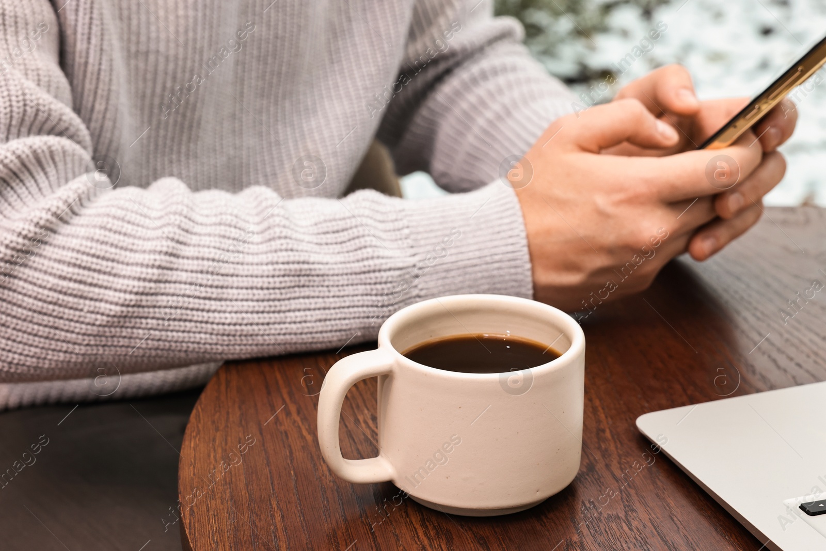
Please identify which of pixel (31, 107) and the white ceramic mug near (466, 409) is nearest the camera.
white ceramic mug near (466, 409)
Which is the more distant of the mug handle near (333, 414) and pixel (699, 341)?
pixel (699, 341)
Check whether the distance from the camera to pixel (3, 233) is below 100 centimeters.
Yes
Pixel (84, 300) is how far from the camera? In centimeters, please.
52.2
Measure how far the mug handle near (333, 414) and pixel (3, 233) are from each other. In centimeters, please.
23.2
